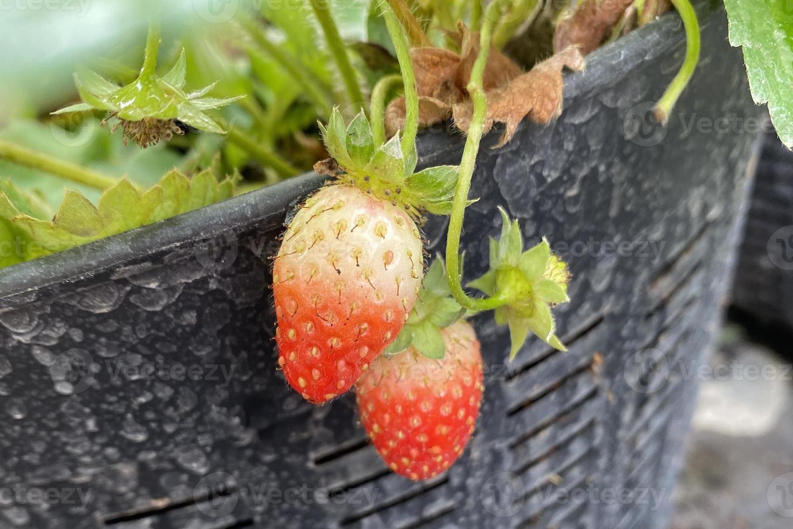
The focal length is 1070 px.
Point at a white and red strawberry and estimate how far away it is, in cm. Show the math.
Position in the image: (351, 260)
Endpoints: (308, 398), (394, 136)
Size in the image = √((394 − 308)² + (398 − 136)²) = 276 px
Physical size ≈ 4.1 cm
Distance from the camera = focal length × physical size ÷ size in the image = 1070 × 4.1 ÷ 276 = 15.9 cm
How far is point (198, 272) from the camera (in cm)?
16.8
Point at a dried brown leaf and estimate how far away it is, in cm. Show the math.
Position in the image: (525, 95)
Endpoints: (463, 130), (582, 62)
Size in the image = √((582 − 463)² + (130 − 62)²) = 137 px
Physical size ≈ 2.2 cm
Distance from the camera = focal length × physical size ÷ size in the image = 1070 × 2.2 ÷ 137 = 17.2 cm
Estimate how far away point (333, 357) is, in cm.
16.2
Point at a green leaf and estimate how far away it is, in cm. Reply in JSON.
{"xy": [335, 138], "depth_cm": 16.1}
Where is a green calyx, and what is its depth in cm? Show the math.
Position in the image: (149, 102)
Endpoints: (54, 112), (236, 99)
Size in the image = √((236 − 54)² + (112 − 99)²) = 182 px
Physical size ≈ 2.9 cm
Distance from the camera = focal length × physical size ÷ size in the image = 1070 × 2.9 ÷ 182 = 17.0 cm
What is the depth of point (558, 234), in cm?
19.8
